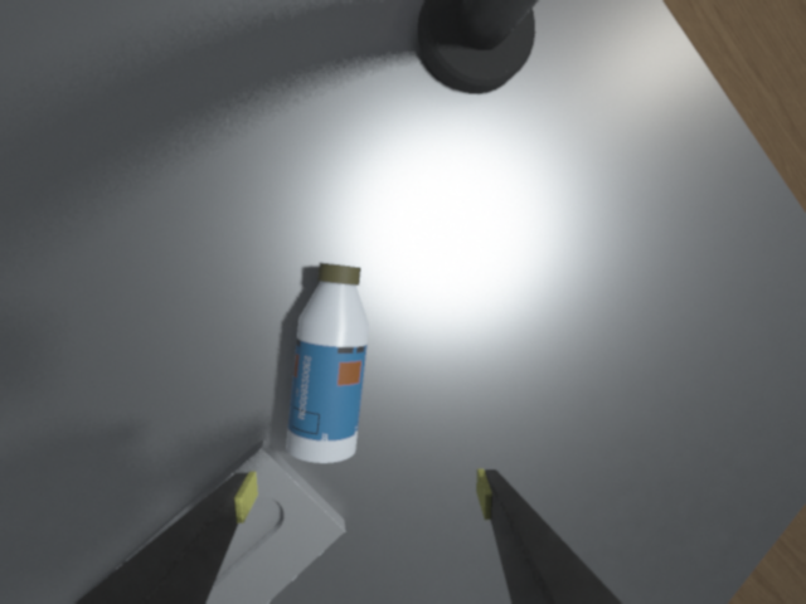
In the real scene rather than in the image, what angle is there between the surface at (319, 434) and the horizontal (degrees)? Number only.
9
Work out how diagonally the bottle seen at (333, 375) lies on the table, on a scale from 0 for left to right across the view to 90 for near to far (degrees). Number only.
83
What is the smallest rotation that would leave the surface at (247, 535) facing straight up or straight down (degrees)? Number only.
0
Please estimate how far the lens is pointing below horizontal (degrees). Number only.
77
